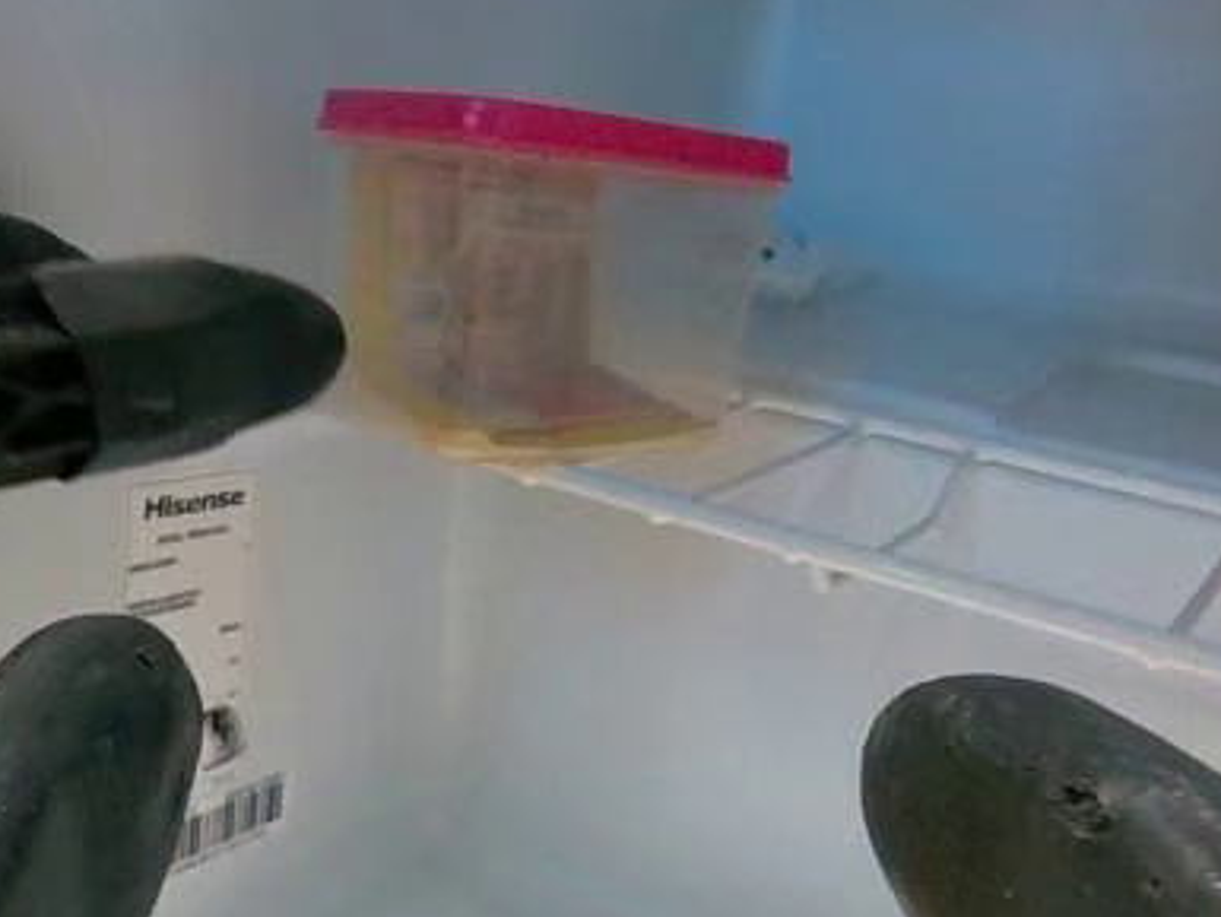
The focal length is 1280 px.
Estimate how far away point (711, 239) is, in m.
0.266
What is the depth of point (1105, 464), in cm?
29.0
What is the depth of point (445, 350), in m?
0.262
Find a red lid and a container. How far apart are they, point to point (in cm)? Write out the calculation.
Red lid: pixel (448, 118), depth ≈ 23.8 cm
Container: pixel (547, 255), depth ≈ 24.9 cm
Difference in the image plane ≈ 2.9 cm
Depth difference = 24.9 - 23.8 = 1.1 cm
Total distance = √(difference in the image plane² + depth difference²) = √(2.9² + 1.1²) = 3.1 cm
